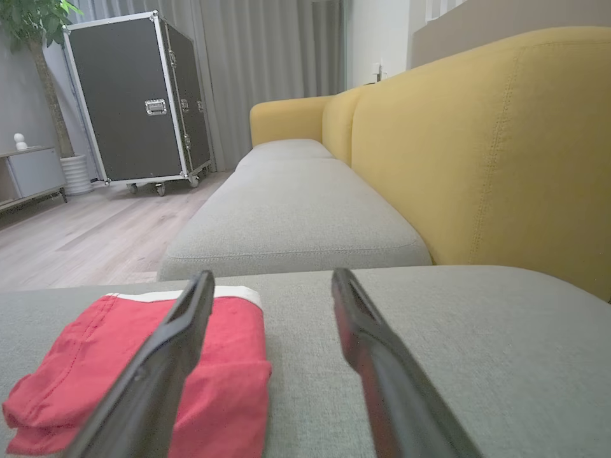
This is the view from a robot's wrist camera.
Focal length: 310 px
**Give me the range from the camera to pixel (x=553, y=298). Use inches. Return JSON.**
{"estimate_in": 14.8}

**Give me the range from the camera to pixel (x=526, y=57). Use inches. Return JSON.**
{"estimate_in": 19.5}

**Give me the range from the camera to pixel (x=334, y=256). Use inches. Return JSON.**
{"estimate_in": 23.9}

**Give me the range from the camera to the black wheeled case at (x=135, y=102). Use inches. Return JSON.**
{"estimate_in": 89.8}

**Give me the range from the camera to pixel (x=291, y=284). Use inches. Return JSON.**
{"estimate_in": 15.8}

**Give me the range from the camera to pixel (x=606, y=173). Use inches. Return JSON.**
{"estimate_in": 20.3}

